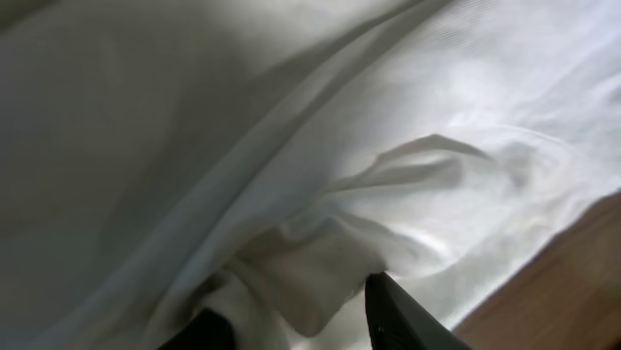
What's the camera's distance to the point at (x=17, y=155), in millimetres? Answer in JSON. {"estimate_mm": 98}
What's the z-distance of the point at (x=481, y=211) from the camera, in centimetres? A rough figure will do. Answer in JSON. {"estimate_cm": 15}
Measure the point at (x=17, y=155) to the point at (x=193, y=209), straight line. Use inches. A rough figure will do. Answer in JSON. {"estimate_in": 2}
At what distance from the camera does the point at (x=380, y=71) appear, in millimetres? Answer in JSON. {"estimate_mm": 119}
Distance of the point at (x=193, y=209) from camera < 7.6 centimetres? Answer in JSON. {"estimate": false}
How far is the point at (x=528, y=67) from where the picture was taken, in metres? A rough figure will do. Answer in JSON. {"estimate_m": 0.15}
